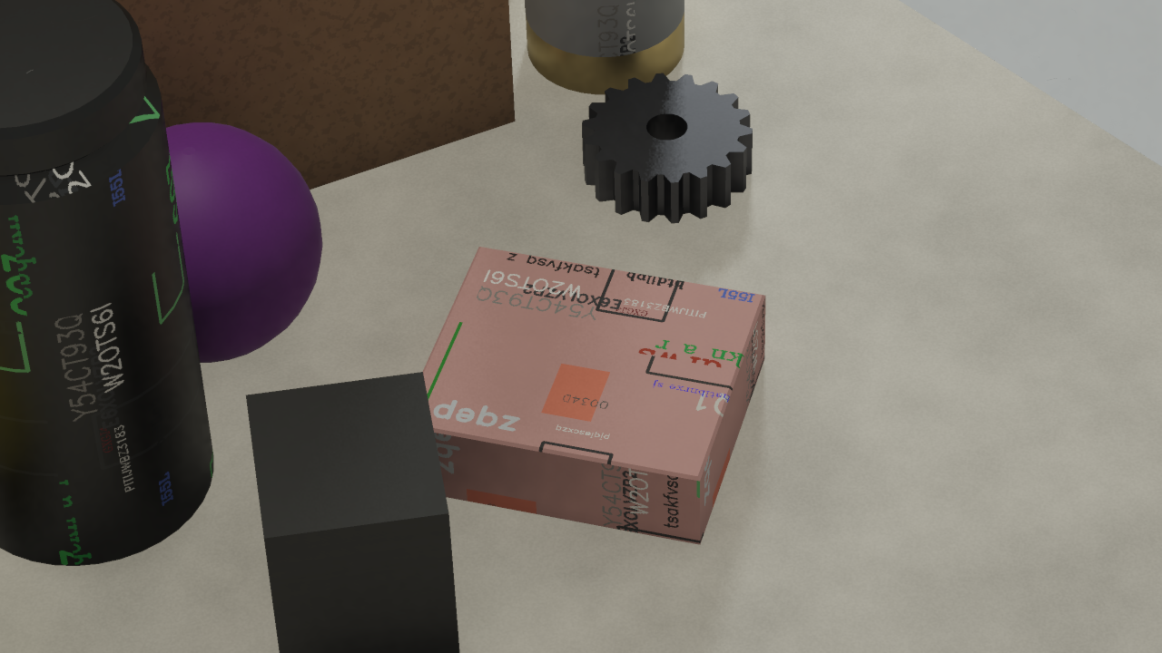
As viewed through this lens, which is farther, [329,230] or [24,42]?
[329,230]

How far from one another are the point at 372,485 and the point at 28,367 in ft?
0.30

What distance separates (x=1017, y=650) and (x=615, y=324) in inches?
5.72

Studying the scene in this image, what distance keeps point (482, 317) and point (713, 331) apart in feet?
0.21

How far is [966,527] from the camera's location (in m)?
0.90

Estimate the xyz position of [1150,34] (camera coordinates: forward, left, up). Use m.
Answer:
(2.067, -0.353, 0.181)

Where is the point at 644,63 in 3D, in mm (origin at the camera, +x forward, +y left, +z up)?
(1031, -19, 81)

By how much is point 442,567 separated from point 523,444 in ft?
0.18

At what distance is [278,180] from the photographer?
92.1 centimetres

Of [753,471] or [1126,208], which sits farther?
[1126,208]

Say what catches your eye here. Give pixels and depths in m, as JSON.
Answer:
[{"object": "box", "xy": [592, 392], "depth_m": 0.902}, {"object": "block", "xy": [355, 518], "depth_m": 0.832}]

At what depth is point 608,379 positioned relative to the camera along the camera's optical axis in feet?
2.97

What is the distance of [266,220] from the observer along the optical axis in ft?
3.00

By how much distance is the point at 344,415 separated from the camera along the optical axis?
858mm

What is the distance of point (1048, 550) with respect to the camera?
0.89 metres

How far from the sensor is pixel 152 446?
2.858ft

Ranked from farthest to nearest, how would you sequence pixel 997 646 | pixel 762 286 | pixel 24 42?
pixel 762 286 → pixel 997 646 → pixel 24 42

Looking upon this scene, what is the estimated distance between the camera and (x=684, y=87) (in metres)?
1.01
